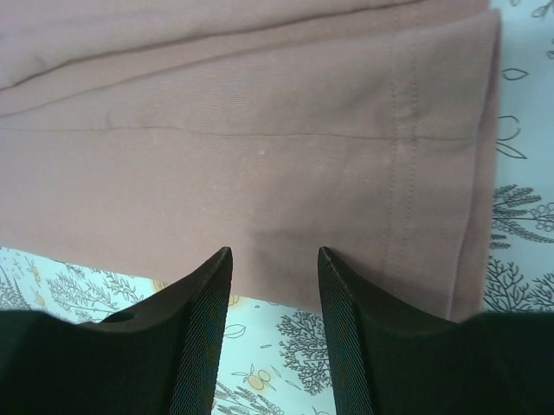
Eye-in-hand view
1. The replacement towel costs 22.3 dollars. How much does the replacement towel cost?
22.3 dollars
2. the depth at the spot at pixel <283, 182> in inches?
6.0 inches
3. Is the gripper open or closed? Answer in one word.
Open
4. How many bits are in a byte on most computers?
Eight bits
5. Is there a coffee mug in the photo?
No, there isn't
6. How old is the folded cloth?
Can't tell from the photo
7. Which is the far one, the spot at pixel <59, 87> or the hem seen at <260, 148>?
the spot at pixel <59, 87>
